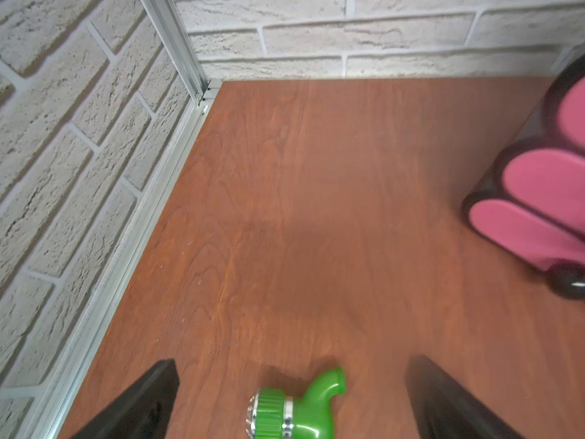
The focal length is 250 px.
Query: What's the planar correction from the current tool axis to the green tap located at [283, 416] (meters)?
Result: It's 0.009 m left and 0.127 m down in the gripper's frame.
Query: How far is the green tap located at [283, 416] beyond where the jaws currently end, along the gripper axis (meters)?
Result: Roughly 0.047 m ahead of the tips.
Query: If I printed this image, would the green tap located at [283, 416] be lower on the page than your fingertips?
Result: Yes.
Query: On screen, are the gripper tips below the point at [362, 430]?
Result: No.
